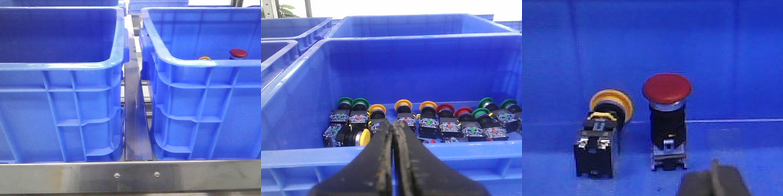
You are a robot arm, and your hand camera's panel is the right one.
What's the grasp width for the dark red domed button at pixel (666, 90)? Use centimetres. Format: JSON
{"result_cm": 3.7}
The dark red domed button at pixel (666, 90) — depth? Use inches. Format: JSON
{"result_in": 15.3}
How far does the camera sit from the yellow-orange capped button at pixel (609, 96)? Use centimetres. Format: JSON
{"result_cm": 45.1}
